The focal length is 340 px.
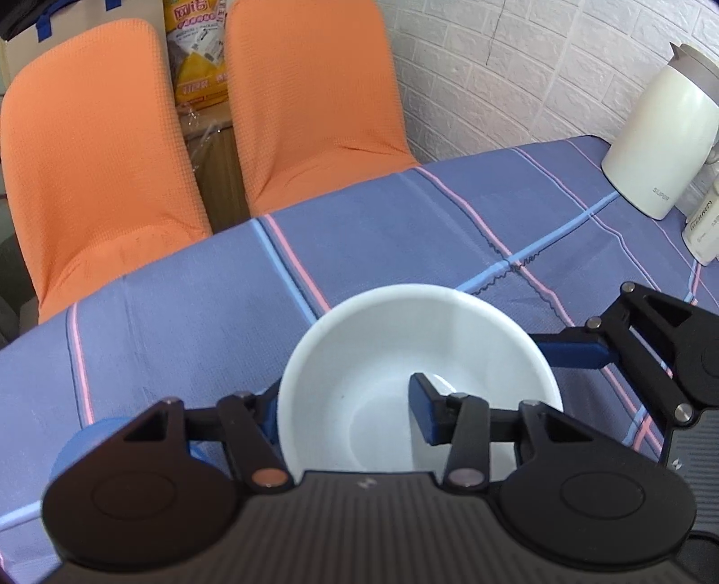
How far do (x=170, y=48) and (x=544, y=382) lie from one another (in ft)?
3.142

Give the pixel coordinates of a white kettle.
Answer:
(661, 135)

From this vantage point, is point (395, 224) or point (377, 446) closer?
point (377, 446)

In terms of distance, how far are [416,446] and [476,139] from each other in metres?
0.726

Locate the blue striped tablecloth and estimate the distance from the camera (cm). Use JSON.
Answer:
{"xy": [202, 324], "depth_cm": 17.2}

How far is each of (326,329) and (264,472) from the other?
6.2cm

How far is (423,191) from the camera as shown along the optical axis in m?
0.261

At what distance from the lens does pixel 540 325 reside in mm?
203

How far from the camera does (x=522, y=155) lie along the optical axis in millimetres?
333

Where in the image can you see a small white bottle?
(703, 225)

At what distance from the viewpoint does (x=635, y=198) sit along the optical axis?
0.323 metres

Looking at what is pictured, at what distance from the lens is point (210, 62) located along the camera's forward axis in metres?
0.619

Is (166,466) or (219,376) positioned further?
(219,376)

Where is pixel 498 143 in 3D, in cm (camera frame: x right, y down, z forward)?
(27.7, -33.9, 63.3)

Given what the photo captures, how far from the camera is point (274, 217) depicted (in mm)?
222

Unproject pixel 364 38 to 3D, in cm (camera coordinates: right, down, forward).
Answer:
(-1.3, -53.3, 53.2)

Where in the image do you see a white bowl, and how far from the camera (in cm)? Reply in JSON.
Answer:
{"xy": [405, 360], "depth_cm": 13.7}

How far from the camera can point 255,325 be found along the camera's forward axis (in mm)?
177

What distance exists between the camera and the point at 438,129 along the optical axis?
29.72 inches

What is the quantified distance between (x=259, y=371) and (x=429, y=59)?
823 mm

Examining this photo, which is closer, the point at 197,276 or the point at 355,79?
the point at 197,276
